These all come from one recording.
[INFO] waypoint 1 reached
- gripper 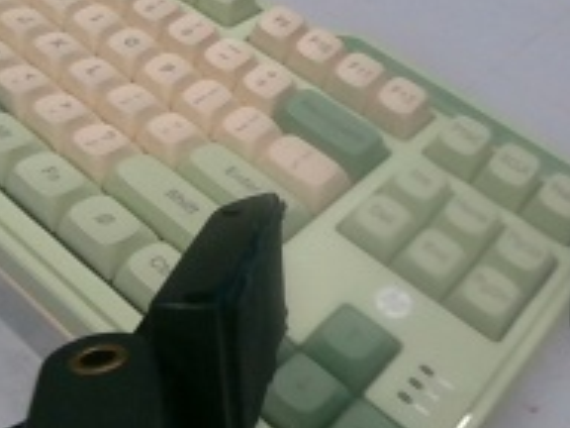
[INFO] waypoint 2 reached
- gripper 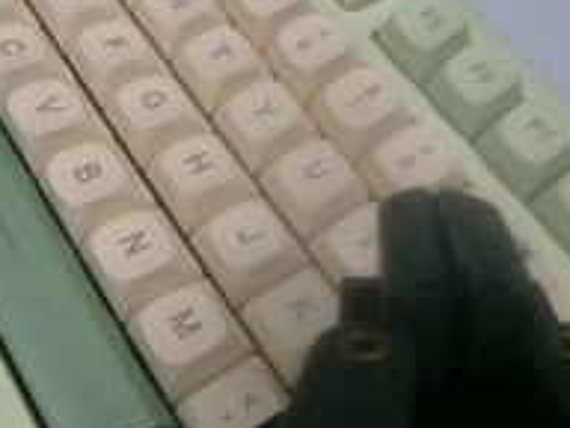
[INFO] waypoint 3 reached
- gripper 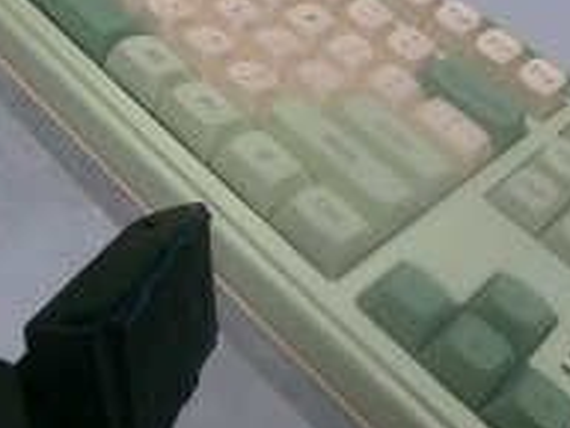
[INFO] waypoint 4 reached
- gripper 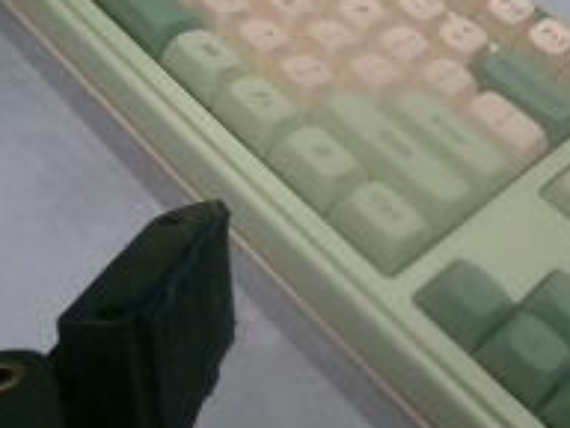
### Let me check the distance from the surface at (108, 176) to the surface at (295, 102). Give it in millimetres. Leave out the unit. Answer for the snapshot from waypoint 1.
64

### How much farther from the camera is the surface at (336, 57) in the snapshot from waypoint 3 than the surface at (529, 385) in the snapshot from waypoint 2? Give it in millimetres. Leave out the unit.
138

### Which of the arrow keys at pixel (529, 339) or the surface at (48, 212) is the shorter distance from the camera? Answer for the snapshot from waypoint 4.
arrow keys at pixel (529, 339)

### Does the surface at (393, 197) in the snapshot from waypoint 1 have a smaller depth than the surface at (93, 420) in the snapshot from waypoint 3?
no

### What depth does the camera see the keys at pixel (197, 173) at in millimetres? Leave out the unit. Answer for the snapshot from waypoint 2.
134

